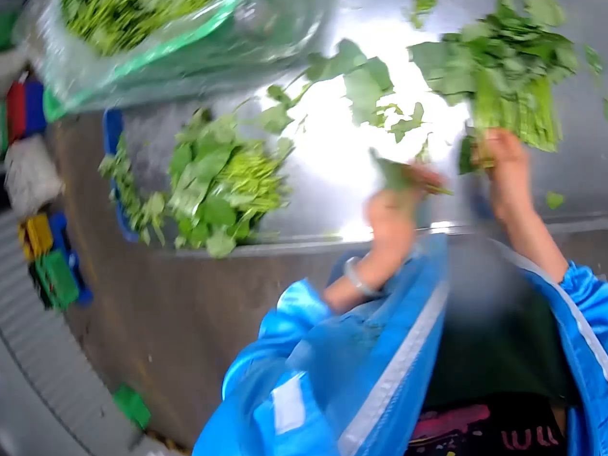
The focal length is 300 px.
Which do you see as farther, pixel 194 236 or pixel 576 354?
pixel 194 236

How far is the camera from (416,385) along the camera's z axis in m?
0.190

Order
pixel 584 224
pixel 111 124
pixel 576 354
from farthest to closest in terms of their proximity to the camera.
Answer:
pixel 111 124 > pixel 584 224 > pixel 576 354

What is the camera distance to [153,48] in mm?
336

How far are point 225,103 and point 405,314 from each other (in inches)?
24.37

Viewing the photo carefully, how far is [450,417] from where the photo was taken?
0.571ft

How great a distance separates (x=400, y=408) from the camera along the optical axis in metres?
0.176

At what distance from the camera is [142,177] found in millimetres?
803

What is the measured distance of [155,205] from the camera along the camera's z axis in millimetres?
804

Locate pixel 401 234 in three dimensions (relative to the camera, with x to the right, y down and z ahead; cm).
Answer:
(11.6, 0.8, 34.1)

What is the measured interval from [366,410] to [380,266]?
20.6 cm

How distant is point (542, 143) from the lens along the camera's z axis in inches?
16.21

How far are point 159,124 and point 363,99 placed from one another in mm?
556

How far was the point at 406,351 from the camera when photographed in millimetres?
217

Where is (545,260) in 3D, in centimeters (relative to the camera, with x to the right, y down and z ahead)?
(29.8, 4.3, 27.9)

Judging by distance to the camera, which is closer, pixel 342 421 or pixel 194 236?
pixel 342 421

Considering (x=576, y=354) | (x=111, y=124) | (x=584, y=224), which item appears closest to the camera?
(x=576, y=354)

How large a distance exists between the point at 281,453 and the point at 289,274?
5.141 feet

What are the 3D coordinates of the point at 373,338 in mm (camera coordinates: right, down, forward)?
(59, 97, 242)

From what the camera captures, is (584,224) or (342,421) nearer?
(342,421)

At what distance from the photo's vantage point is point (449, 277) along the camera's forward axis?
29.4 centimetres

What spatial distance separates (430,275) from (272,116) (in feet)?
1.524

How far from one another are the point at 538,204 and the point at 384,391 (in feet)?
1.784
